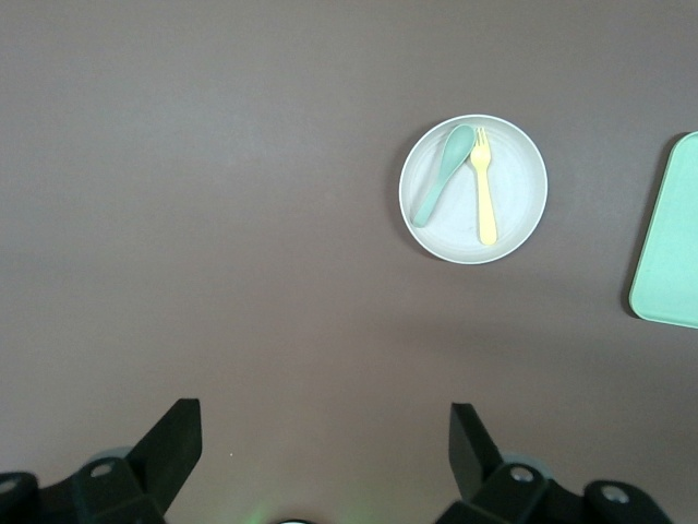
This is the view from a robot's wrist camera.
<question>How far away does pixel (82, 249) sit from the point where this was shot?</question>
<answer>617 mm</answer>
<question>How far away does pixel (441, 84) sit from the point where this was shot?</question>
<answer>569 mm</answer>
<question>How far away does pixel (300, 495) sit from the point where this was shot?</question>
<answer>673 mm</answer>
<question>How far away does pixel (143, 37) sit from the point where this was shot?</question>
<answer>567 mm</answer>
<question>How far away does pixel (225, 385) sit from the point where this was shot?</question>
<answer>646 mm</answer>
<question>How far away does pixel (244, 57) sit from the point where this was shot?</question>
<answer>568 mm</answer>
